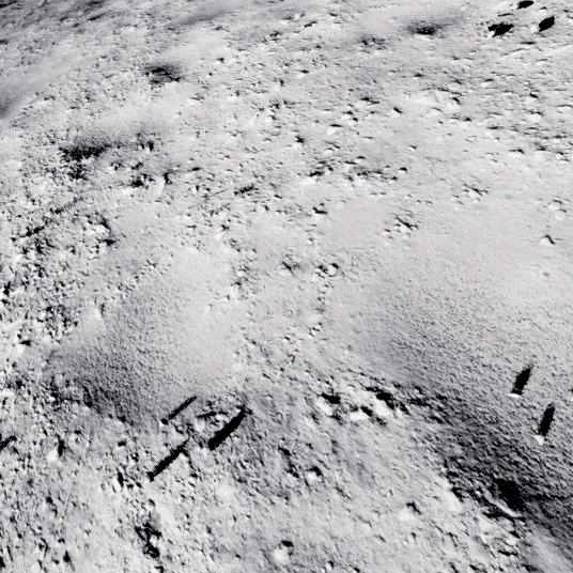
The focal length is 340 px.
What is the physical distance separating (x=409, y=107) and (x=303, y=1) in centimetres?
201

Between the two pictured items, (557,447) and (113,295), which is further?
(113,295)

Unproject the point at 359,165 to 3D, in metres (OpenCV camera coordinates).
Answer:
(0.41, -0.67, 1.95)

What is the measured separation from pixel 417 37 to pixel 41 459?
337cm

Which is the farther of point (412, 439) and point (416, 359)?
point (416, 359)

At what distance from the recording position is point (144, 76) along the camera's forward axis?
339cm

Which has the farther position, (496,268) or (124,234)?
(124,234)

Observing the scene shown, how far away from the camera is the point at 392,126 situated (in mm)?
2053

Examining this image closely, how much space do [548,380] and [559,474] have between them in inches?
11.8

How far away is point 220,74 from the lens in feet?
9.78

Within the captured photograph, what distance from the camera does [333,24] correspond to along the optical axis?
9.49ft

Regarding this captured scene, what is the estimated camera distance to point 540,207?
5.02 ft

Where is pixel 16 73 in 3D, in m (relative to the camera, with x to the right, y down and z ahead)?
(-3.76, -2.95, 5.01)

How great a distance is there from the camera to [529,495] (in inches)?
39.3

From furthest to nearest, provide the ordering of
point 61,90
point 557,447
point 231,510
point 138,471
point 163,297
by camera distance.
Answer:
1. point 61,90
2. point 163,297
3. point 138,471
4. point 231,510
5. point 557,447

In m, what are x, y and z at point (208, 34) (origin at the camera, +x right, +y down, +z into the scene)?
(-0.75, -2.44, 3.50)

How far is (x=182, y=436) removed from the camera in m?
1.39

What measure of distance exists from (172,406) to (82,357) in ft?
2.12

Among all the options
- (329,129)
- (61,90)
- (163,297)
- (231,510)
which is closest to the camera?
(231,510)

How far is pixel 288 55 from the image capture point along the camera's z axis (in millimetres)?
2829

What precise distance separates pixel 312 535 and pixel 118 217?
2.15m

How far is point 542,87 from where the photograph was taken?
6.35ft

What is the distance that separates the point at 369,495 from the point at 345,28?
3.21m
